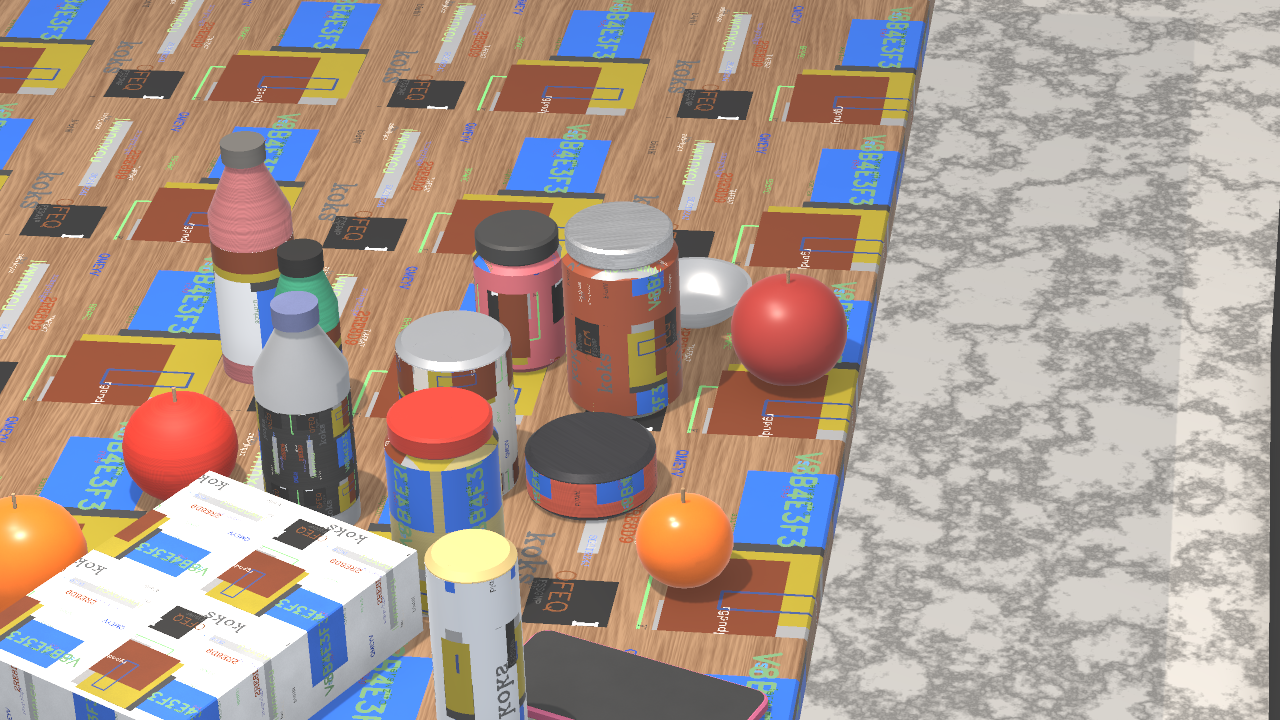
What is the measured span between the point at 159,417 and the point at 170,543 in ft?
0.463

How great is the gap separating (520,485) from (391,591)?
203 millimetres

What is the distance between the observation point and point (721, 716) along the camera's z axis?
7.091 ft

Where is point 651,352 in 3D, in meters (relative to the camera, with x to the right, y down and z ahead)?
(0.008, -0.005, 2.441)

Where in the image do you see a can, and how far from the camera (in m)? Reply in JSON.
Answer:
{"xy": [591, 466], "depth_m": 2.353}

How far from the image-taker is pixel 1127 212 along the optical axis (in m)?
3.957

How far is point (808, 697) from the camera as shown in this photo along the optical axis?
3216 mm

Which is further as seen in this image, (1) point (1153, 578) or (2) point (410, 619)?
(1) point (1153, 578)

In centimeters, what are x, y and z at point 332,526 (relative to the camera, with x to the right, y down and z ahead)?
(-18.8, 10.2, 225.6)

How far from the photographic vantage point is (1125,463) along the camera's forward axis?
11.565 feet

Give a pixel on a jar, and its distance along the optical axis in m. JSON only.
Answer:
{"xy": [522, 284], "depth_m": 2.484}

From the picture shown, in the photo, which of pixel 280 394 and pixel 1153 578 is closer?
pixel 280 394

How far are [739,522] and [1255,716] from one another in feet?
3.150

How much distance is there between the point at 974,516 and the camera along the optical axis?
11.334ft

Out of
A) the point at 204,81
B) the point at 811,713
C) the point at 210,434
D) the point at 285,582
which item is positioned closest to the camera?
the point at 285,582

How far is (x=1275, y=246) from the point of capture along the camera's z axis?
3.881 metres

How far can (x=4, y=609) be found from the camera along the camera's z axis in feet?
7.398

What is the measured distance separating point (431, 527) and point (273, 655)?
145mm

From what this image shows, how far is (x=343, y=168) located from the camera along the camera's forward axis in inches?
110.09
